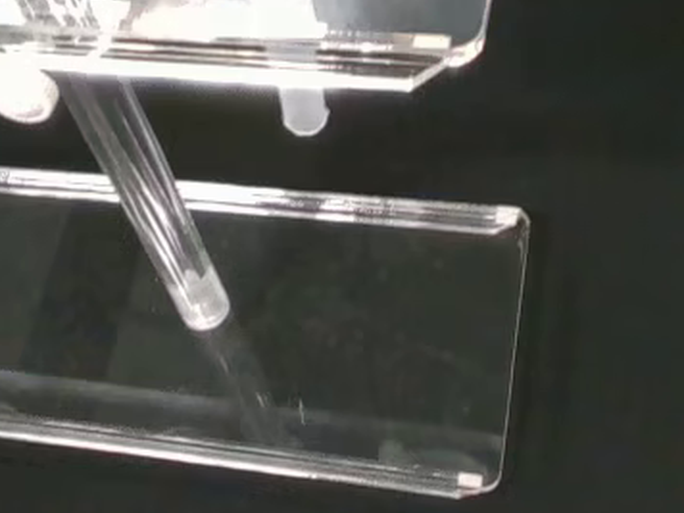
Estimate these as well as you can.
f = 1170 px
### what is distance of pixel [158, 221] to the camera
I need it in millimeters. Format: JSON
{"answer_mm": 324}

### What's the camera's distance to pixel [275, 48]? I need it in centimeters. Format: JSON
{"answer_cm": 20.1}

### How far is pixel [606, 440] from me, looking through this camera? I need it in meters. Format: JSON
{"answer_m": 0.343}

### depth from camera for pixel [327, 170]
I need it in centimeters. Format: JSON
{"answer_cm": 40.2}

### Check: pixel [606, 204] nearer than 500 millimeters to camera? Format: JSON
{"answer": true}

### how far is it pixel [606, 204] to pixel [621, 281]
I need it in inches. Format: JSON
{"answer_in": 1.1}

